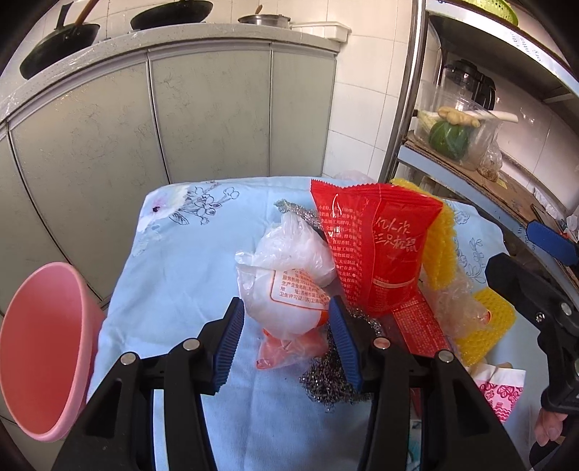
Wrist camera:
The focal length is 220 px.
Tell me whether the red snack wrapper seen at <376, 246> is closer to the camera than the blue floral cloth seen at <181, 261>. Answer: Yes.
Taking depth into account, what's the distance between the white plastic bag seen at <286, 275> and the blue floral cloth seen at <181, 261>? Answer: Roughly 12.6 cm.
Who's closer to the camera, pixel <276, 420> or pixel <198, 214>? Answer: Pixel <276, 420>.
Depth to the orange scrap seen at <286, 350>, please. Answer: Roughly 12.9 cm.
